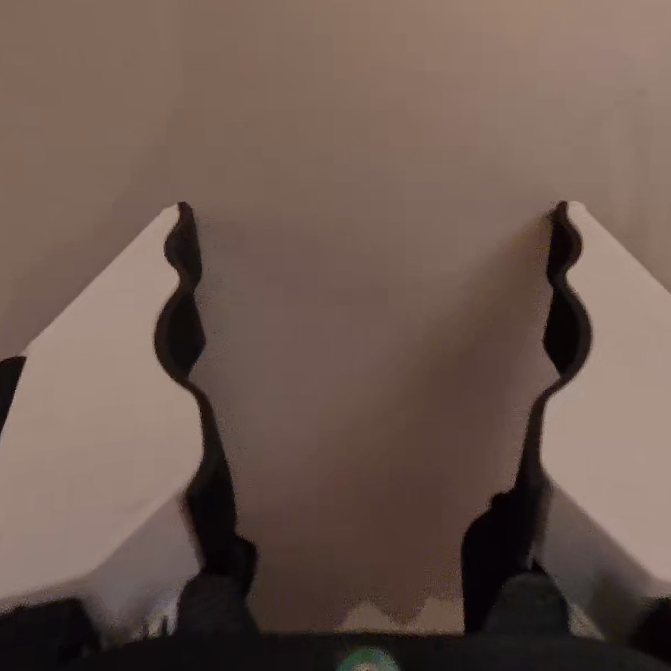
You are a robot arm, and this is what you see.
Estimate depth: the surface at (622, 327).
The depth is 92 millimeters.
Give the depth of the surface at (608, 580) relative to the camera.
I'd say 68 millimeters.
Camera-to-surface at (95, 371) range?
Depth: 88 millimeters.
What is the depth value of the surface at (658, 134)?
140 millimeters, roughly.
